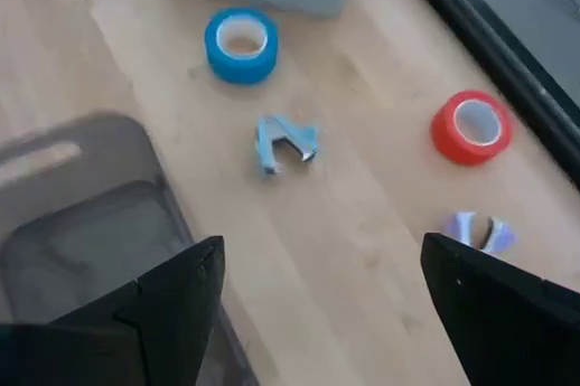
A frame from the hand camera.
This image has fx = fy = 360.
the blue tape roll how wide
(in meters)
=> About 0.06 m.
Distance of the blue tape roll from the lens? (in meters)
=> I'd say 0.30 m.
